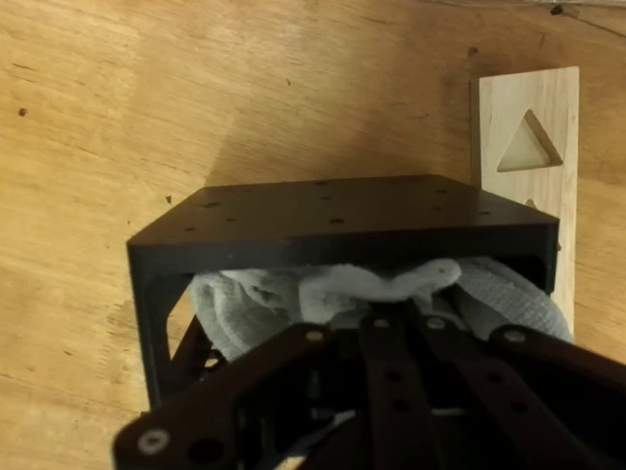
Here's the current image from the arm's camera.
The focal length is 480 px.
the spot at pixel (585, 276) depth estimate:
30 cm
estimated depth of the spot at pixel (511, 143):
27 cm
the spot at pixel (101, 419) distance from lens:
31 cm
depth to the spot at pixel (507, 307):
15 cm
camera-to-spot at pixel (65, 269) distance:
28 cm
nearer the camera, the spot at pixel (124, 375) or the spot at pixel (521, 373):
The spot at pixel (521, 373)
